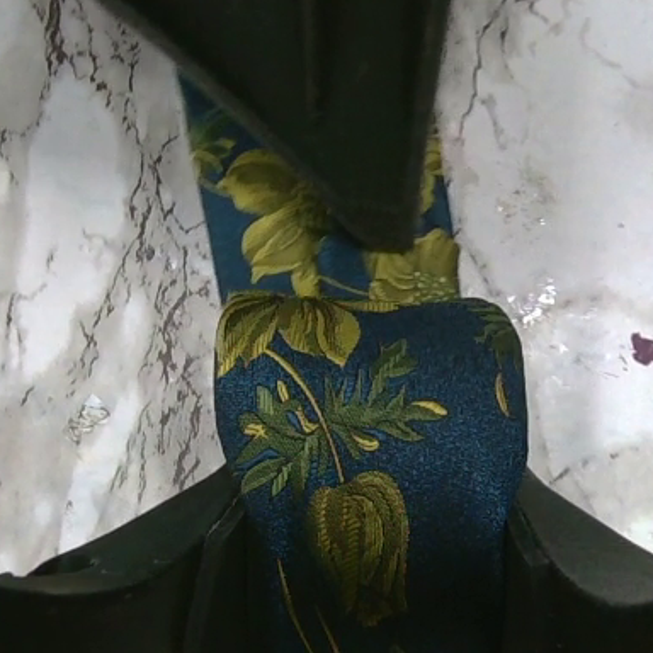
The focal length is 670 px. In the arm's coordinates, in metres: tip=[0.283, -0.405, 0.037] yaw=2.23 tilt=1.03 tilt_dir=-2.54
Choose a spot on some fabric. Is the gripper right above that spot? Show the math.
Fabric: pixel (373, 403)
Where the gripper would land: (389, 449)
Error right in the picture ≈ -0.005 m
Error up in the picture ≈ 0.005 m
Picture right, in the arm's axes = (cos(yaw), sin(yaw)) = (cos(2.23), sin(2.23)) = (-0.612, 0.790)
Picture up, in the arm's axes = (-sin(yaw), cos(yaw)) = (-0.790, -0.612)
Move = error right * picture right + error up * picture up = -0.005 * (-0.612, 0.790) + 0.005 * (-0.790, -0.612) = (-0.001, -0.007) m
Target = tip + move = (0.283, -0.405) + (-0.001, -0.007) = (0.282, -0.412) m
Length of the move = sqrt((-0.001)^2 + (-0.007)^2) = 0.007 m
Lined up (within 0.02 m)? 0.007 < 0.02, so yes
